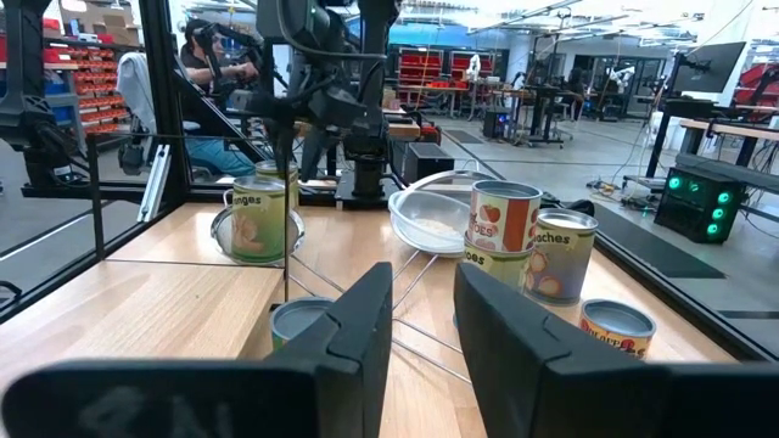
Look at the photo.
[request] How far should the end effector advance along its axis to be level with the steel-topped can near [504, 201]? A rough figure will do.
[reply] Close to 24 centimeters.
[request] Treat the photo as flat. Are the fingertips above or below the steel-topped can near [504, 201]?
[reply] The fingertips appear below the steel-topped can near [504, 201] in the photo.
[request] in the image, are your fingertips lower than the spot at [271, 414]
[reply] No.
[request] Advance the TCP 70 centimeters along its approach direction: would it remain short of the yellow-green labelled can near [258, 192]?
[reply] no
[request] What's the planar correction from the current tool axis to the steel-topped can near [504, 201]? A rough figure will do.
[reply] You'd move 9 centimeters right and 5 centimeters down.
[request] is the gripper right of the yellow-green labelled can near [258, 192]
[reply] yes
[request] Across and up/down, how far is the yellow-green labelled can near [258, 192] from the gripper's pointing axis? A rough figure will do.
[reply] You'd move 16 centimeters left and 8 centimeters down.
